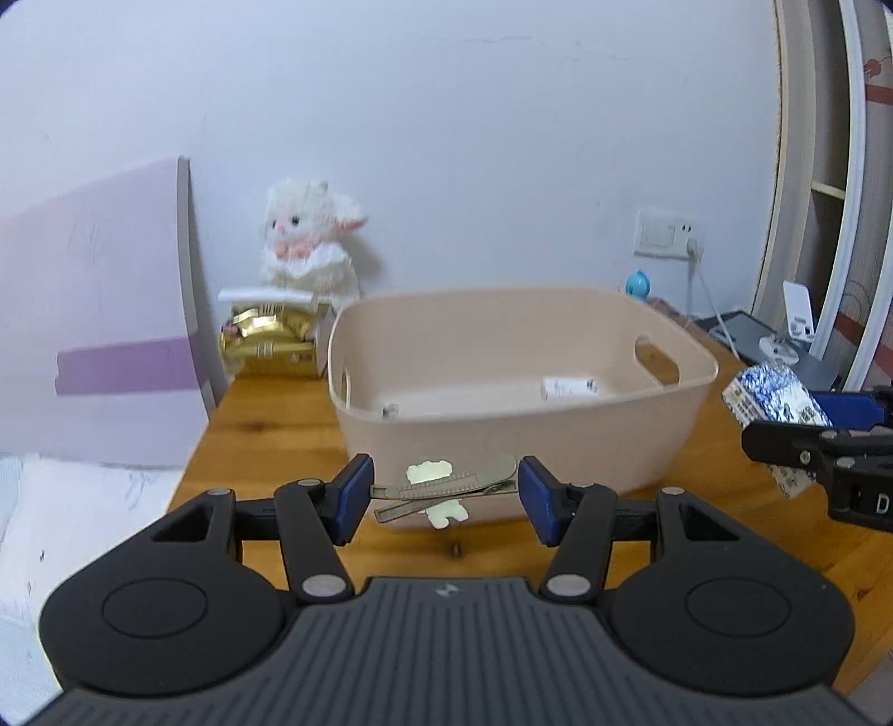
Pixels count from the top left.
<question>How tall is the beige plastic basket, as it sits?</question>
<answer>~4.6 inches</answer>
